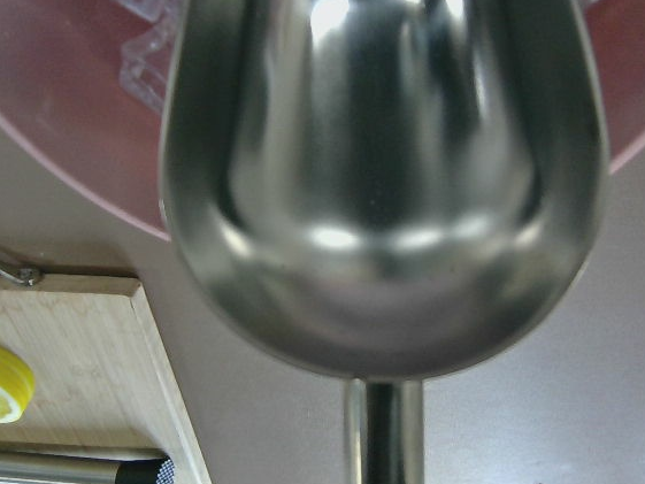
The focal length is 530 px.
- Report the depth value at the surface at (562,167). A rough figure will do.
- approximately 13 cm
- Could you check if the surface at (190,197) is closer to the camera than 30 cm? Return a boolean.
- true
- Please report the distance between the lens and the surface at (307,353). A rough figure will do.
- approximately 13 cm
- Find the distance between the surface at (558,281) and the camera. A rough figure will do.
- approximately 14 cm
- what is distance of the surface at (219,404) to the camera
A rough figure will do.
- approximately 39 cm
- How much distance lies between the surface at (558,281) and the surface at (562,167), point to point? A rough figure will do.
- approximately 3 cm
